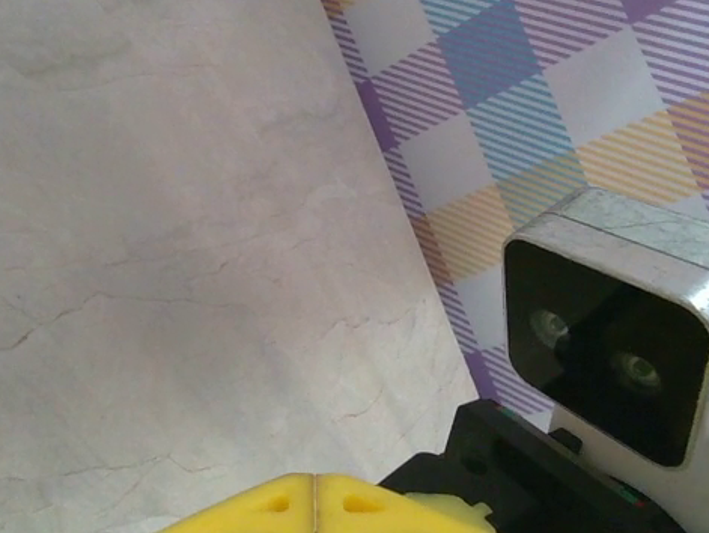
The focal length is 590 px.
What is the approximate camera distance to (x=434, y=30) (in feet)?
2.23

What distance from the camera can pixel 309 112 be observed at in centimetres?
52.9

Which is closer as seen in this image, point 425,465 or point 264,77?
point 425,465

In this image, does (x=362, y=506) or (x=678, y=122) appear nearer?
(x=362, y=506)

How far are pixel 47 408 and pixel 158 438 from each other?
59 millimetres

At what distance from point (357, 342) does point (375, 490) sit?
38.1cm

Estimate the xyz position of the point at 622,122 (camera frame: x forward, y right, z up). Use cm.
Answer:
(61.4, 26.7, 14.4)

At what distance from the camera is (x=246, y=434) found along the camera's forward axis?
1.078 ft

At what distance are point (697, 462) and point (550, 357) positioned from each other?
0.04 metres

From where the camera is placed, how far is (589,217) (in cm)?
11.7

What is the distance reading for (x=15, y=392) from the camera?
22.9 centimetres

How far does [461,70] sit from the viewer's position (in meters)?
0.67

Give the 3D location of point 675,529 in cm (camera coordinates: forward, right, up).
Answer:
(14.0, 7.4, -6.1)

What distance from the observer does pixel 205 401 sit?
12.28 inches

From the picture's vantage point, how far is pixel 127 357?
0.28 m

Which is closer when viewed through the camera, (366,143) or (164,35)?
(164,35)

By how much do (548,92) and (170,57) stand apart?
41.2 cm

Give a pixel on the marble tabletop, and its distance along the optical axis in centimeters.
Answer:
(139, 145), 33.6 centimeters
